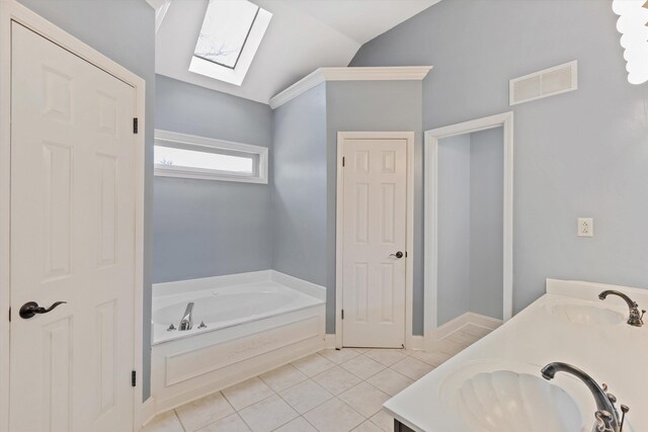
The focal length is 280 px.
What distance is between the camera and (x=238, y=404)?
6.32 feet

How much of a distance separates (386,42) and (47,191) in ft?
10.4

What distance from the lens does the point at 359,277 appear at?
274 cm

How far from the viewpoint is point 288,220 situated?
10.8 feet

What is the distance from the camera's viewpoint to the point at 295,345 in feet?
8.25

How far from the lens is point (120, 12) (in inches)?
61.1

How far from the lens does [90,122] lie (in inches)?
54.4

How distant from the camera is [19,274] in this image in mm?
1102

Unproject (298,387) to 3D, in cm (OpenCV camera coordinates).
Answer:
(-20, 130, 211)

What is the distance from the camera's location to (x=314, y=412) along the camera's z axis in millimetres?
1840

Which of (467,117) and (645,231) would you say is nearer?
(645,231)

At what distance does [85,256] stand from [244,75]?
2.46 m

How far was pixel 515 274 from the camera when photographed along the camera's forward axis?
6.78ft

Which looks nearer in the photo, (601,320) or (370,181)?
(601,320)

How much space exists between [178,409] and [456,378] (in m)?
1.91

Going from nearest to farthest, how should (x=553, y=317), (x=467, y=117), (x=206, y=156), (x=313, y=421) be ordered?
(x=553, y=317)
(x=313, y=421)
(x=467, y=117)
(x=206, y=156)

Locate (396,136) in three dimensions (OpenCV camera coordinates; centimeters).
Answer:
(70, -77, 268)

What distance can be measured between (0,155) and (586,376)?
1908mm

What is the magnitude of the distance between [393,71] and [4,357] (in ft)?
10.2

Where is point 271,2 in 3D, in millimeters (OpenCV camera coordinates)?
(-480, -1965, 2561)

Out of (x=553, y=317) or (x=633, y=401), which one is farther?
(x=553, y=317)

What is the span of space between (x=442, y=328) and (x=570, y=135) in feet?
6.59

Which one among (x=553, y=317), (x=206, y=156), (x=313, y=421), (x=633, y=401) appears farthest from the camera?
(x=206, y=156)
